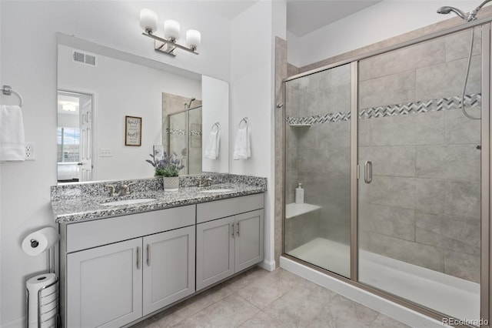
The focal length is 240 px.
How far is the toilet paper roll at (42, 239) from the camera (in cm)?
132.4
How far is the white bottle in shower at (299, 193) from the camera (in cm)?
236.5
